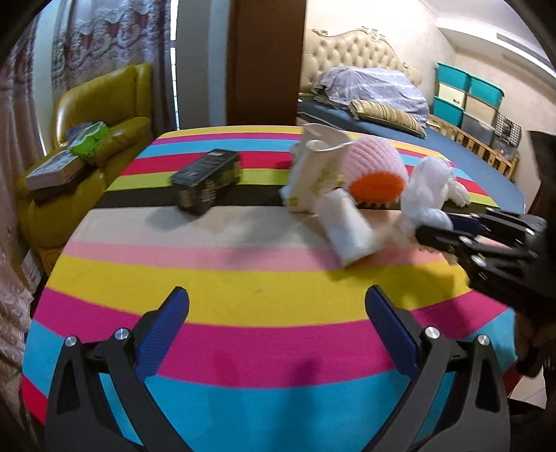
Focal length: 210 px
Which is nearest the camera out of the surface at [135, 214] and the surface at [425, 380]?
the surface at [425, 380]

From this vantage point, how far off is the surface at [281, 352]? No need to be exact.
0.13 m

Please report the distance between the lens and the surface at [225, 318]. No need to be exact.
0.14 m

